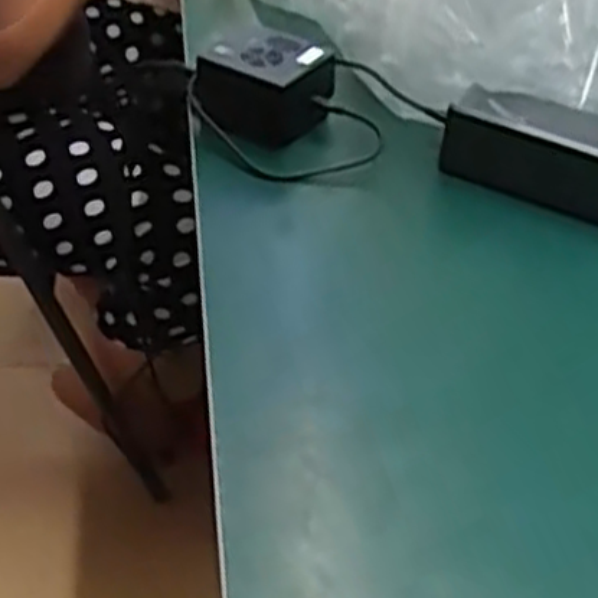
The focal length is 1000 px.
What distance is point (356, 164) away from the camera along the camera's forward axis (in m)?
0.751

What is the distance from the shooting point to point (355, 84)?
0.824 metres

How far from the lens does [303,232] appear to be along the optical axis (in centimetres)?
69.6

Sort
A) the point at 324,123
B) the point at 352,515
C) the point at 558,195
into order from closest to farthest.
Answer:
the point at 352,515
the point at 558,195
the point at 324,123

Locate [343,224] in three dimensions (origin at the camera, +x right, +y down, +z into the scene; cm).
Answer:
(3.1, -5.1, 70.6)

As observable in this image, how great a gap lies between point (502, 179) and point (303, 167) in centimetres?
14.5

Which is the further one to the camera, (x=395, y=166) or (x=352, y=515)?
(x=395, y=166)

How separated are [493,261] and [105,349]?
799 mm

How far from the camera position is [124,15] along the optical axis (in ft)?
5.409

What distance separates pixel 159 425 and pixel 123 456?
113 millimetres

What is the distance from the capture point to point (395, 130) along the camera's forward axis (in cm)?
79.2

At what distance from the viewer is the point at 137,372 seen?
136.5 cm

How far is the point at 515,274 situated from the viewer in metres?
0.660

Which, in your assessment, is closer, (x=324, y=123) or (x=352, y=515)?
(x=352, y=515)

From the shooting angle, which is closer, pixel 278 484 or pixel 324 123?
pixel 278 484

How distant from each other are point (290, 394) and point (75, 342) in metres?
0.887

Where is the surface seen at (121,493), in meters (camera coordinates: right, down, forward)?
(-0.270, 0.296, 1.501)

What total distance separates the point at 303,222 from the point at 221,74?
0.144 metres

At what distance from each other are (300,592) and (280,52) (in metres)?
0.471

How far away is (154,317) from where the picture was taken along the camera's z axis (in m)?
1.268

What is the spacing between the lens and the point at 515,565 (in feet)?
1.556

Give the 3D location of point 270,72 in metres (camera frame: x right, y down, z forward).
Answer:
(-0.022, -0.170, 0.784)

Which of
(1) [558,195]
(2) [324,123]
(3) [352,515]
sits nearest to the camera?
(3) [352,515]
